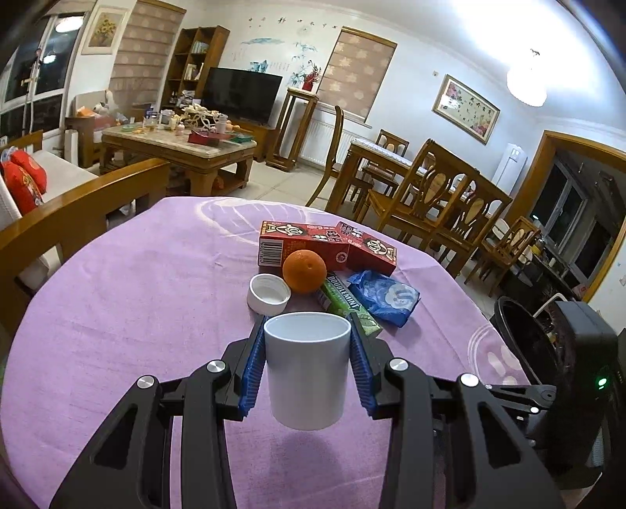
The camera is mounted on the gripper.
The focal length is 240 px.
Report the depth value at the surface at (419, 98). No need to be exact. 259 centimetres
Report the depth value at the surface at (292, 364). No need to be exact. 9 centimetres
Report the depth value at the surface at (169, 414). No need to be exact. 6 centimetres
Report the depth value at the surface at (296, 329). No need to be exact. 10 centimetres
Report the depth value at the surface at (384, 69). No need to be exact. 248 centimetres
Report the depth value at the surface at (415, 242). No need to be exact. 256 centimetres
